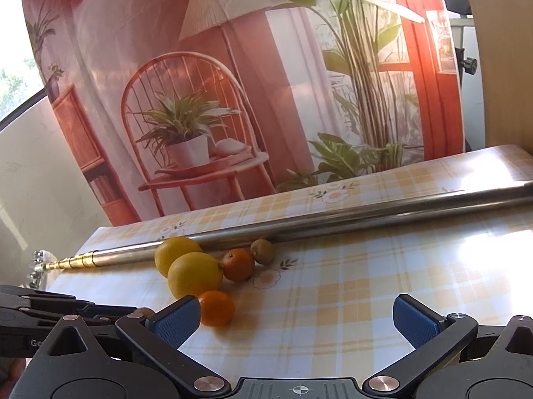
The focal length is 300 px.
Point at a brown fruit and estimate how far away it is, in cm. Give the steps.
Position in the image: (263, 253)
Opposite edges: (262, 239), (262, 264)
Span in the image = 264 - 239 = 25 px
Physical span ~ 2.8 cm
Depth = focal length * physical span / span in the image = 300 * 2.8 / 25 = 33.6 cm
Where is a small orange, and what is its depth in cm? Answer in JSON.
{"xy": [216, 305], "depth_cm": 26.4}
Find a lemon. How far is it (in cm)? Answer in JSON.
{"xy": [194, 273], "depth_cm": 28.8}
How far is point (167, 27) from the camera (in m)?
0.562
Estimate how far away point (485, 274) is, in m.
0.228
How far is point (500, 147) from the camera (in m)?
0.399
